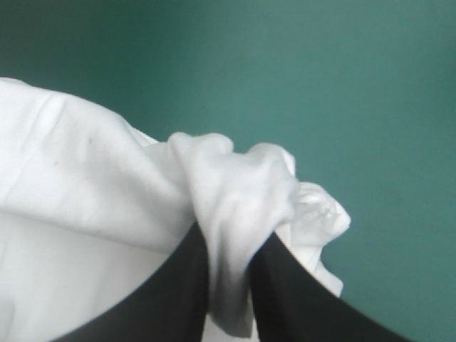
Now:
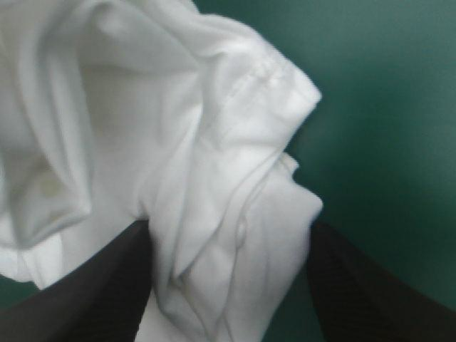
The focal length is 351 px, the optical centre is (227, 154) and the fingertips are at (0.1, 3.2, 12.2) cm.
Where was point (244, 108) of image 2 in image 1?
[306, 227]
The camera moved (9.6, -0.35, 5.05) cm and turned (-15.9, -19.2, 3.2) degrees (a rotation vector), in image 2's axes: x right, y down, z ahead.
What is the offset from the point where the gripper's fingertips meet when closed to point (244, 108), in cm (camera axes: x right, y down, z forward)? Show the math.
In image 1: (306, 227)
Lens distortion: small
Corrected for the turn = (306, 227) rotated by (15.9, 19.2, -3.2) degrees = (445, 122)
Shift in x = 445 - 244 = 201 px
Pixels from centre = 445 - 227 = 218 px
Depth = (focal length * move right - pixels from centre * move ahead) / shift = (351 * 9.6 - 218 * 5.05) / 201 = (3369.6 - 1100.9) / 201 = 2268.7 / 201 = 11.3 cm
Right of the camera = (x - centre x) * depth / focal length = (244 - 227) * 11.3 / 351 = 0.5 cm
Down from the camera = (y - centre y) * depth / focal length = (108 - 154) * 11.3 / 351 = -1.5 cm
Offset = (right, down, depth) - fingertips = (0.5, -1.5, 11.3) - (0.1, 3.2, 12.2) = (0.4, -4.7, -0.9) cm
Between the fingers? no
